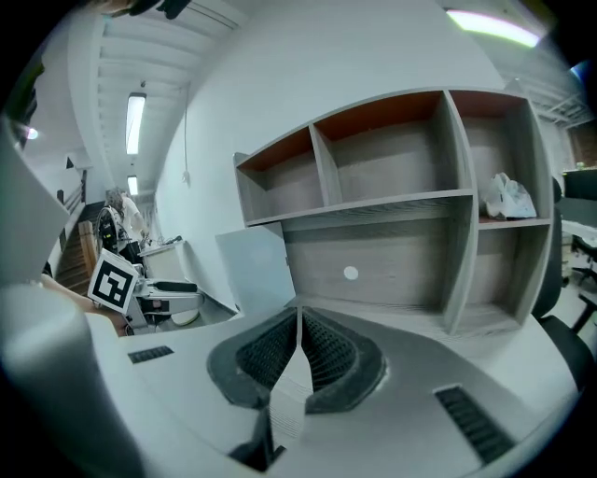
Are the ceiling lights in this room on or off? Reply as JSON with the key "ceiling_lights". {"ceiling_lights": "on"}
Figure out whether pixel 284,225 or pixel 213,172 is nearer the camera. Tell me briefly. Between pixel 213,172 and pixel 284,225, the one that comes first in depth is pixel 284,225.
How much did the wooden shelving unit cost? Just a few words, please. Can't tell from a photo.
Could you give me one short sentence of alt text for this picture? Fisheye view from a gripper facing a grey wood-look shelving unit in a white-walled room.
